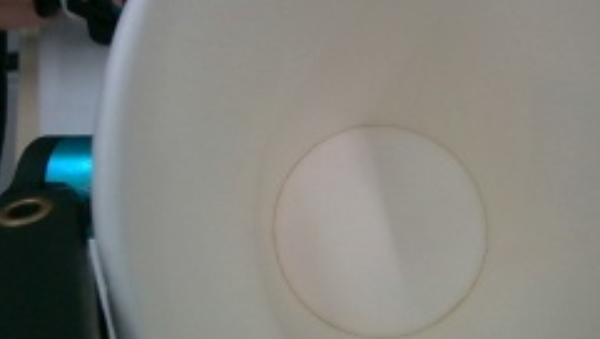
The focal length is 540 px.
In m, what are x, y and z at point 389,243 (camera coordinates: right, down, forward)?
(0.021, 0.017, 0.125)

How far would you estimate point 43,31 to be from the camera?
1.208ft

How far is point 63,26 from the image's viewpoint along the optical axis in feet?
1.21

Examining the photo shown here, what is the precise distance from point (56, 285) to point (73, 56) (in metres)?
0.32

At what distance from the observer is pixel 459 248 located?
0.12 m

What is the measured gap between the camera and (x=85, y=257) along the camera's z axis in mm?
67

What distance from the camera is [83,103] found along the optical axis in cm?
31.8

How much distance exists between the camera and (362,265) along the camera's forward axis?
12.5 cm

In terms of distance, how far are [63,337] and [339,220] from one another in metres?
0.08

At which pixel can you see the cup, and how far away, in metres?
(414, 140), 0.132 metres

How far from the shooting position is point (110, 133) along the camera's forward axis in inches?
2.76

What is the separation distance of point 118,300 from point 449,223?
0.08 meters

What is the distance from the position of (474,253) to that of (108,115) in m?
0.09

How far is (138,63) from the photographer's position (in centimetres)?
7.2

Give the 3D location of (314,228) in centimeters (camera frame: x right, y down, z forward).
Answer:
(0.4, 1.3, 12.7)
